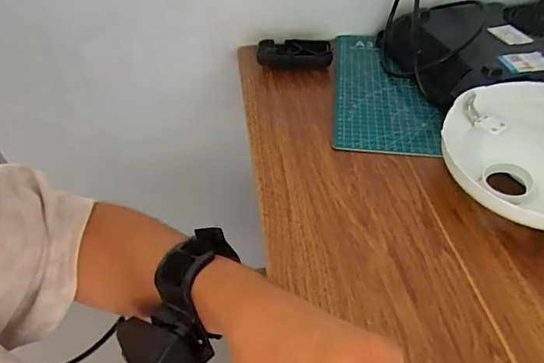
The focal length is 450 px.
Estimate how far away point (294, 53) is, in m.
0.649
